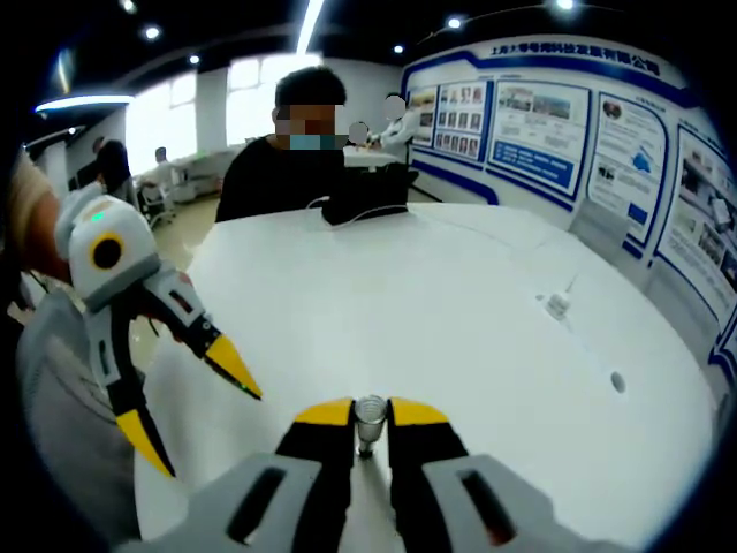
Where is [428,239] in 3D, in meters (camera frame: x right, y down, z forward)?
(0.119, -0.096, 0.497)

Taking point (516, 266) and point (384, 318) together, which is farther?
point (516, 266)

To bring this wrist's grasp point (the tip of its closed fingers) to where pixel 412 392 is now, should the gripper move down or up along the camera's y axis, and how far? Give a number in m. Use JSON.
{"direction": "down", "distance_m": 0.041}

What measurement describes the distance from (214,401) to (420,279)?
32.2cm

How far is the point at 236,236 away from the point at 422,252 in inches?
15.51

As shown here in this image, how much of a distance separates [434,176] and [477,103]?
144.9 centimetres

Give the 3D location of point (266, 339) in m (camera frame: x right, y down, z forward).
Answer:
(-0.121, 0.063, 0.253)

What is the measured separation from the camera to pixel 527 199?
1942 mm

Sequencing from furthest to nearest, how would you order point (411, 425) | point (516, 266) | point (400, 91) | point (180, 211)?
point (400, 91)
point (180, 211)
point (516, 266)
point (411, 425)

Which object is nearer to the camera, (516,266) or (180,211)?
(516,266)

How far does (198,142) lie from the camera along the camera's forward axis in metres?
2.923

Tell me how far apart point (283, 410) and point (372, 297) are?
0.619ft

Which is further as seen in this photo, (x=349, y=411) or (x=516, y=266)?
(x=516, y=266)

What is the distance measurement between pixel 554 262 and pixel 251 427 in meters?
0.665

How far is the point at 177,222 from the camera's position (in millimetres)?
2637

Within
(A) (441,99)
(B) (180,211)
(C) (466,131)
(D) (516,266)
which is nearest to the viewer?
(D) (516,266)

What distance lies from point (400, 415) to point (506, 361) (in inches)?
8.73

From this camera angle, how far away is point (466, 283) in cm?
36.9

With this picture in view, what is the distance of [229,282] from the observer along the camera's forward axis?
0.332 metres

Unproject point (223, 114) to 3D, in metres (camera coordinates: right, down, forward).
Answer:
(-2.598, -2.970, 2.844)

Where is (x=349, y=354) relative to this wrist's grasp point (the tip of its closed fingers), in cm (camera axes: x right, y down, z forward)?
(-2.8, 1.2, 12.3)

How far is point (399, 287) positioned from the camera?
0.351 meters

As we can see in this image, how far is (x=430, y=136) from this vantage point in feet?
10.731

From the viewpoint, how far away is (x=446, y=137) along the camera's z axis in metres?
2.905

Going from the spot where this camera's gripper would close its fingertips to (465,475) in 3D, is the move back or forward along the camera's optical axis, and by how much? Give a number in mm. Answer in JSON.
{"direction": "back", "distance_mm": 80}

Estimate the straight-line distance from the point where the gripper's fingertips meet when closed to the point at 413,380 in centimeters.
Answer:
11.1

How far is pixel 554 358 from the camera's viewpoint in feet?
0.793
